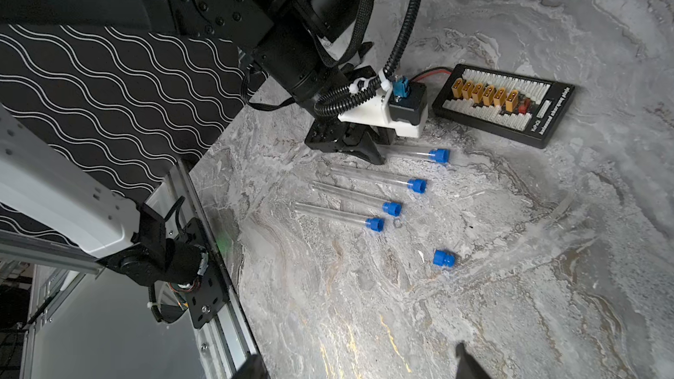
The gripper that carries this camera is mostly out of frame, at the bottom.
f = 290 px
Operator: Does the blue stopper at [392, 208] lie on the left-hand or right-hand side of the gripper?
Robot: right
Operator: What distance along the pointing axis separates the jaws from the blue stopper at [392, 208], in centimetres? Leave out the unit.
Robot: 26.7
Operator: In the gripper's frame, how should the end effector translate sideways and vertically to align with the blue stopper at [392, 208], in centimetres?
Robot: right 3.3, down 7.9
